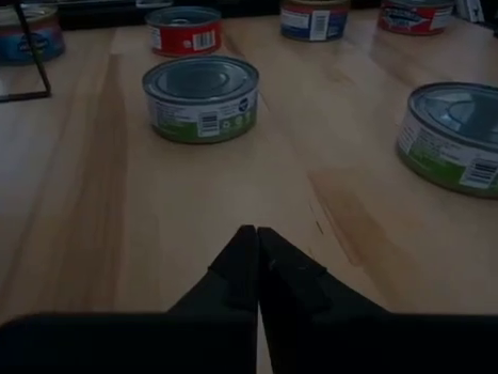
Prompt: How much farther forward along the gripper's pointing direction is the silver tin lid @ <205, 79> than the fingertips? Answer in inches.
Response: 6.3 inches.

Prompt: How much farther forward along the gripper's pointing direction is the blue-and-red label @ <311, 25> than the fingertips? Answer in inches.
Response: 13.3 inches.

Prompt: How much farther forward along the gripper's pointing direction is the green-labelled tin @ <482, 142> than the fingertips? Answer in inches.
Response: 3.0 inches.

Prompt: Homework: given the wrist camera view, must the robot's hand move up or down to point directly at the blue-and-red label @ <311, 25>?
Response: Up.

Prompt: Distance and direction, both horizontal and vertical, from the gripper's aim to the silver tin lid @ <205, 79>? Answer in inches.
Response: 1.1 inches to the left; 1.6 inches up.

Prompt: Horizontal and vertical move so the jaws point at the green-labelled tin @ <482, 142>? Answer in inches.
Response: 4.7 inches to the right; 0.6 inches up.

